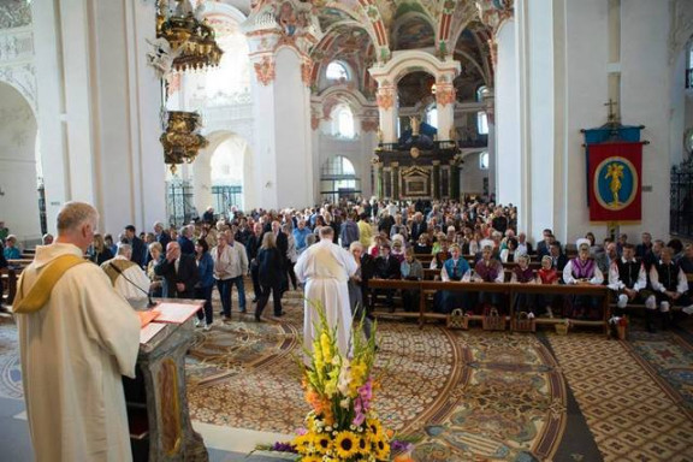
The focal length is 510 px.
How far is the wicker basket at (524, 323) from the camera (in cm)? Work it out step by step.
Edges: (510, 322), (536, 322)
Real size ≈ 37.1 cm
Apparent size = 536 - 510 = 26 px
Distance from the camera = focal length · real size / apparent size = 510 · 37.1 / 26 = 727.7 cm
